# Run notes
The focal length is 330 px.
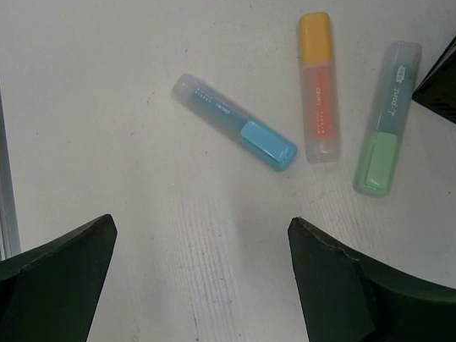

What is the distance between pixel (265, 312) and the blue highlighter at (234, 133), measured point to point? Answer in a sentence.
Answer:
My estimate is 5.7 inches.
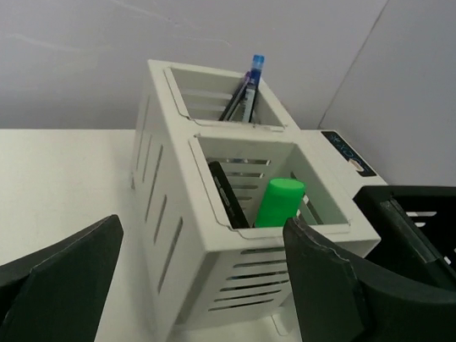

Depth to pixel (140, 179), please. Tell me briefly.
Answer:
11.3 inches or so.
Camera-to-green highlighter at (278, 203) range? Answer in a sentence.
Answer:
The green highlighter at (278, 203) sits about 8.1 inches away.
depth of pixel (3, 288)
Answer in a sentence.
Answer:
The camera is 2.7 inches from pixel (3, 288).
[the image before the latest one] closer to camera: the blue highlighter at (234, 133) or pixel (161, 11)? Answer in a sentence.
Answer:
The blue highlighter at (234, 133) sits closer.
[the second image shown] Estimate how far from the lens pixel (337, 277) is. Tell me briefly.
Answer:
Approximately 3.4 inches.
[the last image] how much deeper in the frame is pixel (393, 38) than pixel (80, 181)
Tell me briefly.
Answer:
6.0 inches more distance.
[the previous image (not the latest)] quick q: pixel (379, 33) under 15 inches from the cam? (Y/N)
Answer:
Y
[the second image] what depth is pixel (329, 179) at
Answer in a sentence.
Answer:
I'd say 8.6 inches.
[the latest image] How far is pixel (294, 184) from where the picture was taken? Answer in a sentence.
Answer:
The depth is 8.2 inches.
